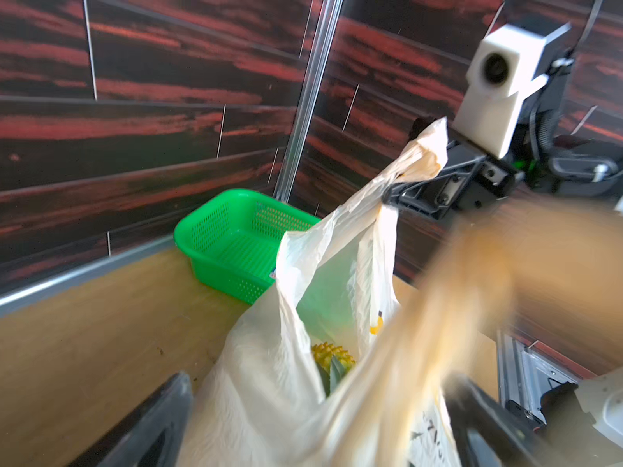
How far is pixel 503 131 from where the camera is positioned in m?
0.19

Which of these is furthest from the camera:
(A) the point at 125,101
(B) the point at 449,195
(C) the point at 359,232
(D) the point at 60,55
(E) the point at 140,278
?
(E) the point at 140,278

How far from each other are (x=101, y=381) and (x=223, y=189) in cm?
43.6

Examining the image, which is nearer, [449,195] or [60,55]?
[449,195]

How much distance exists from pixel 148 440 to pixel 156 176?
0.51 m

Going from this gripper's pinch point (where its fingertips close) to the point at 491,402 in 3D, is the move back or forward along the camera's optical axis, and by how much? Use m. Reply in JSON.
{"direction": "back", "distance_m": 0.017}

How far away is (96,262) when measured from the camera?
0.47 m

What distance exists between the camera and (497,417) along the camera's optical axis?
71mm

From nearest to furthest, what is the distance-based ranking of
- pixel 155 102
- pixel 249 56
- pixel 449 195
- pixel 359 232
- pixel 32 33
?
pixel 449 195, pixel 359 232, pixel 32 33, pixel 155 102, pixel 249 56

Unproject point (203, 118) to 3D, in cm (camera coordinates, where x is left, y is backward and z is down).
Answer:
(20.8, -51.1, -20.8)

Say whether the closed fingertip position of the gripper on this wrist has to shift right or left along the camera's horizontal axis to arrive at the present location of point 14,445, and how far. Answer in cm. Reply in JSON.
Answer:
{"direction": "left", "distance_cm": 31.0}

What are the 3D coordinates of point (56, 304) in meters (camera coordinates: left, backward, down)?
(0.383, -0.393, 0.099)

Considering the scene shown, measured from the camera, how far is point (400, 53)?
59.9cm

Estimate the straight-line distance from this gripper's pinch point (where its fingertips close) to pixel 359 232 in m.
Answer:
0.16

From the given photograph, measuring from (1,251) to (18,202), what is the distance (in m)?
0.07

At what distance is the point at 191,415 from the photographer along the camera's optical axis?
0.819 feet

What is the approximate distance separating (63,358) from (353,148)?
2.260ft

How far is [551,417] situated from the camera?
0.39m

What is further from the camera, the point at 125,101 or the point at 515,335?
the point at 515,335

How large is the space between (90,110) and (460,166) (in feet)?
1.48

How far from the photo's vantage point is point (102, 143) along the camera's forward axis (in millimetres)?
388

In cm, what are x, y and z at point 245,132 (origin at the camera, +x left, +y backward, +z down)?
(15.5, -62.7, -22.5)

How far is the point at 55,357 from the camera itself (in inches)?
13.47

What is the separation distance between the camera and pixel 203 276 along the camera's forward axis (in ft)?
1.58

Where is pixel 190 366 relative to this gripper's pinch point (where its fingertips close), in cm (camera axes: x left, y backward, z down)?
(17.8, -28.9, 13.1)

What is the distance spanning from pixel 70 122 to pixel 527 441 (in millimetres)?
497

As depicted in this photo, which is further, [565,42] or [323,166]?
[323,166]
